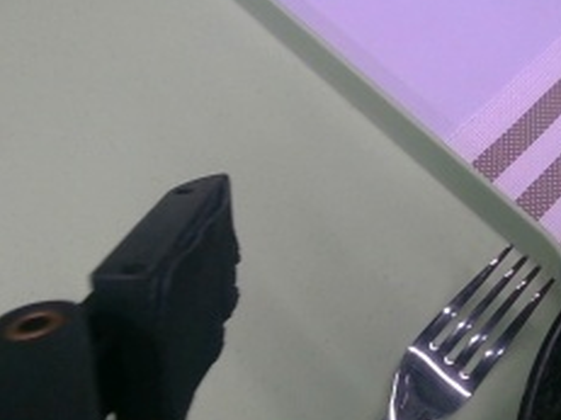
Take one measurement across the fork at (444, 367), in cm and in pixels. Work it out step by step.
Physical size: about 2.4 cm
Endpoints: (413, 342), (471, 389)
Size in the image = sqrt((471 - 413)^2 + (389 - 342)^2) = 75 px
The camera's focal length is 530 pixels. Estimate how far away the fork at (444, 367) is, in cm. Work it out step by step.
Depth = focal length * physical size / size in the image = 530 * 2.4 / 75 = 17.0 cm
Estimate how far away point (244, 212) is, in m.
0.20
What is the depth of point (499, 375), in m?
0.17
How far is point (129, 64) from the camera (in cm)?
22.4
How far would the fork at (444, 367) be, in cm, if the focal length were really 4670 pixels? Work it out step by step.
Depth = focal length * physical size / size in the image = 4670 * 2.4 / 75 = 149.4 cm
